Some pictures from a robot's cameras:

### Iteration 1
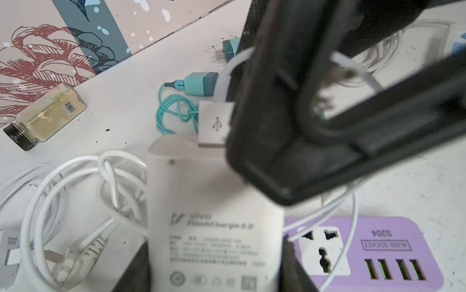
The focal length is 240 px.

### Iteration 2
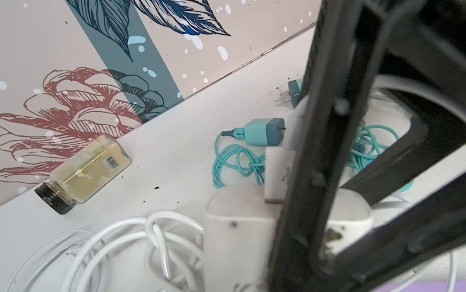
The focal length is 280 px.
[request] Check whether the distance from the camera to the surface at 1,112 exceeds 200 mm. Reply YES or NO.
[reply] YES.
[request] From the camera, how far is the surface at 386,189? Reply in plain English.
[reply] I'd estimate 91 mm.
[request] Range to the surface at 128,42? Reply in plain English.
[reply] Depth: 511 mm.
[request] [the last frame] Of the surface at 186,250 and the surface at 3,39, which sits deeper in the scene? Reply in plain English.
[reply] Probably the surface at 3,39.
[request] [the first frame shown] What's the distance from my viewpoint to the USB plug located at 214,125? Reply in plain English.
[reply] I'd say 78 mm.
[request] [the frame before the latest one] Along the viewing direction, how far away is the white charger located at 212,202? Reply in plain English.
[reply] Approximately 74 mm.
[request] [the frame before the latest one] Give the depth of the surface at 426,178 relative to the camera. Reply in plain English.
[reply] About 269 mm.
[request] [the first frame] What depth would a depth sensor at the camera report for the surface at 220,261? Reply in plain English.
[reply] Close to 80 mm.
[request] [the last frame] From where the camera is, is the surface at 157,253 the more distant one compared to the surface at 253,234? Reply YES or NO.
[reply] YES.
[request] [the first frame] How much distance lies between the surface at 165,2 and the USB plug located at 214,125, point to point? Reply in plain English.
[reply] Around 544 mm, point to point.
